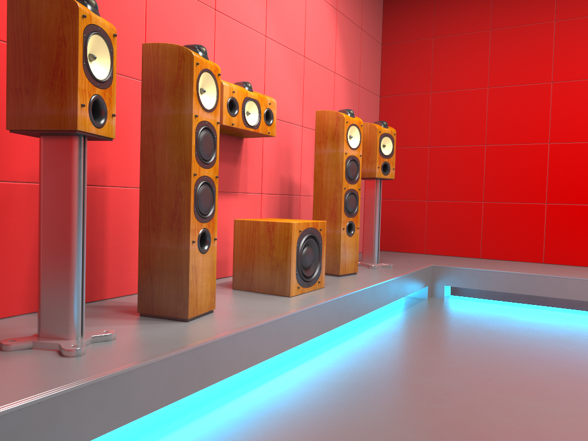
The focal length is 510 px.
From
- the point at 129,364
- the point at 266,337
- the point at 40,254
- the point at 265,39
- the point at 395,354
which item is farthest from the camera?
the point at 265,39

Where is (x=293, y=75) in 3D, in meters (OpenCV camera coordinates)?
(-0.01, -1.01, 3.54)

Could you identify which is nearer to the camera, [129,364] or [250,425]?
[129,364]

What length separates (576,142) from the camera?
4.11m

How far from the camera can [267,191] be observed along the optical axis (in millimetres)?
3326

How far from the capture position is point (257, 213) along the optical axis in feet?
10.6

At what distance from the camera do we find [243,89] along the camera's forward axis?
2692mm

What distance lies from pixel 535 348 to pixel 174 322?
1824mm

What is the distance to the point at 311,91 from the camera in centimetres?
378

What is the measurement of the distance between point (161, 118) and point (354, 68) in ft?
9.41

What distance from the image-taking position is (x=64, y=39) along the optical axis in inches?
56.3

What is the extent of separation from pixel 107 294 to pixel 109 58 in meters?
1.11

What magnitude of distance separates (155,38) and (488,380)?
2140 millimetres

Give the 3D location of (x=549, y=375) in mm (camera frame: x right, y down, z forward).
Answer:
(1090, 662, 2169)

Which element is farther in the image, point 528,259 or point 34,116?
point 528,259

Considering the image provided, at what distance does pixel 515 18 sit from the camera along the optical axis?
4328mm

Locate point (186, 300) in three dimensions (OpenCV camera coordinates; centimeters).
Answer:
(-40, 30, 189)

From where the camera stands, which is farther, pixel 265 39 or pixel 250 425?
pixel 265 39

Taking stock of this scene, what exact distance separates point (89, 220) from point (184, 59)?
2.65ft

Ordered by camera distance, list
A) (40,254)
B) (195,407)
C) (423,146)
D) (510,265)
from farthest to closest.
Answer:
1. (423,146)
2. (510,265)
3. (195,407)
4. (40,254)

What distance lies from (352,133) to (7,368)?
2375 millimetres

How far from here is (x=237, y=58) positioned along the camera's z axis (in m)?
2.99

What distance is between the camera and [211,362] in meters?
1.66
